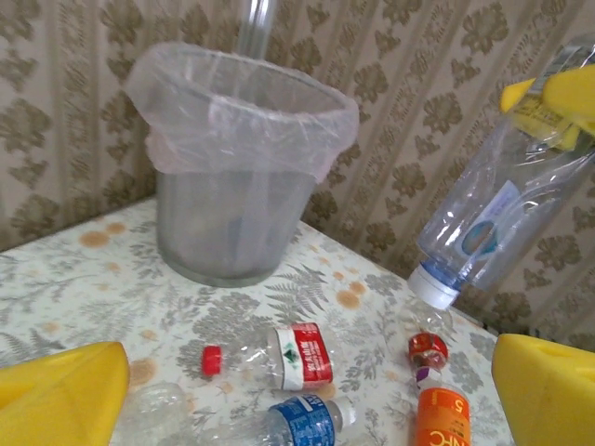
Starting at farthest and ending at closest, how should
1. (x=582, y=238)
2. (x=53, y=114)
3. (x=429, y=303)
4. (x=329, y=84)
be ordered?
1. (x=329, y=84)
2. (x=582, y=238)
3. (x=53, y=114)
4. (x=429, y=303)

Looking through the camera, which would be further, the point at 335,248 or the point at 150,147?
the point at 335,248

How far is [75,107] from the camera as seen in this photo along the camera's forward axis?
498mm

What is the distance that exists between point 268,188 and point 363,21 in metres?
0.386

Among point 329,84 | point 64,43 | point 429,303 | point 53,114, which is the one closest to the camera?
point 429,303

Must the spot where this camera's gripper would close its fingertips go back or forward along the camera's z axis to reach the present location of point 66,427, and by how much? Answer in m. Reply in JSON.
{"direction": "back", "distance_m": 0.020}

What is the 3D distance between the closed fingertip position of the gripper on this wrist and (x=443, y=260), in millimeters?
163

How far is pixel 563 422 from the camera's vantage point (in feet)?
0.226

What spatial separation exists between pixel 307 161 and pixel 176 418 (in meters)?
0.317

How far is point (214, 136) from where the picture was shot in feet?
1.225

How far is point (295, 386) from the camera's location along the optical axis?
1.364 feet

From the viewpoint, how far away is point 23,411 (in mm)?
63

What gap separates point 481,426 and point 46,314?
56.8 centimetres

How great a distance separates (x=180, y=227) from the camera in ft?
1.627

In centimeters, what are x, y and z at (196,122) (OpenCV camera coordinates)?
(-10.7, -10.4, 37.1)

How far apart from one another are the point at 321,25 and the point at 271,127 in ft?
1.294

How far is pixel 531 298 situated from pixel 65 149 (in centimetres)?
81.9

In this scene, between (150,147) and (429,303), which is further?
(150,147)

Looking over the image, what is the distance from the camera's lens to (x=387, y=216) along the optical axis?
745 millimetres

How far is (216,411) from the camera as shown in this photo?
1.290 ft

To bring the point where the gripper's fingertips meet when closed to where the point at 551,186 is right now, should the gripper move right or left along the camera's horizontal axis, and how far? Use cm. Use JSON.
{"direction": "right", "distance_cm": 14.3}

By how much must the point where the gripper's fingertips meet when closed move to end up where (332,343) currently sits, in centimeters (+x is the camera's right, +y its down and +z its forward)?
(4.4, 13.7, 42.5)

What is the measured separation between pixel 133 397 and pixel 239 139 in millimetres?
286

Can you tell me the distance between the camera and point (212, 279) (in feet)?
1.753

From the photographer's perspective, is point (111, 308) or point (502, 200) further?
point (111, 308)

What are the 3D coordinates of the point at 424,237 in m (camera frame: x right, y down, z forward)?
(0.081, 0.009, 0.238)

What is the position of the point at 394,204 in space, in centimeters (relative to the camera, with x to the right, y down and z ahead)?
(18.9, -3.8, 72.8)
